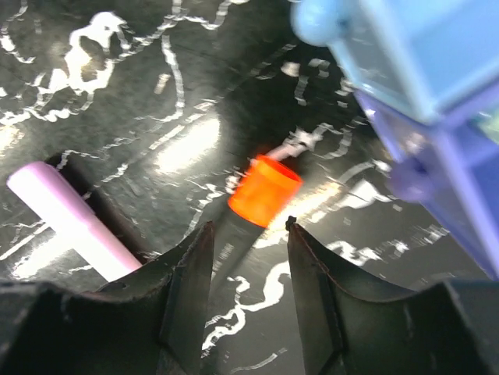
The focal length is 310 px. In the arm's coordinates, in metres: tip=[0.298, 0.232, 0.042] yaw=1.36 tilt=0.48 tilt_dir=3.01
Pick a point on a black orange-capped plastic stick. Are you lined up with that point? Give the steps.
Black orange-capped plastic stick: at (263, 191)
Going straight down, the gripper lands at: (250, 216)
Gap right in the picture ≈ 0.007 m
Gap up in the picture ≈ 0.015 m
Picture right, in the arm's axes = (cos(yaw), sin(yaw)) = (cos(1.36), sin(1.36)) = (0.209, 0.978)
Picture up, in the arm's axes = (-sin(yaw), cos(yaw)) = (-0.978, 0.209)
Move = gap right × picture right + gap up × picture up = 0.007 × (0.209, 0.978) + 0.015 × (-0.978, 0.209) = (-0.013, 0.010) m
Target = tip + move = (0.298, 0.232) + (-0.013, 0.010) = (0.285, 0.242) m
Length of the move = √((-0.013)² + 0.010²) = 0.016 m
Lined up (within 0.02 m)? 0.016 < 0.02, so yes
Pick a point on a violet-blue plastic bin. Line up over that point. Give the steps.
Violet-blue plastic bin: at (460, 180)
Going straight down, the gripper lands at: (250, 216)
Gap right in the picture ≈ 0.063 m
Gap up in the picture ≈ 0.044 m
Picture right, in the arm's axes = (cos(yaw), sin(yaw)) = (cos(1.36), sin(1.36)) = (0.209, 0.978)
Picture up, in the arm's axes = (-sin(yaw), cos(yaw)) = (-0.978, 0.209)
Move = gap right × picture right + gap up × picture up = 0.063 × (0.209, 0.978) + 0.044 × (-0.978, 0.209) = (-0.030, 0.071) m
Target = tip + move = (0.298, 0.232) + (-0.030, 0.071) = (0.268, 0.303) m
Length of the move = √((-0.030)² + 0.071²) = 0.077 m
Lined up before moving (within 0.02 m)? 0.077 ≥ 0.02, so no
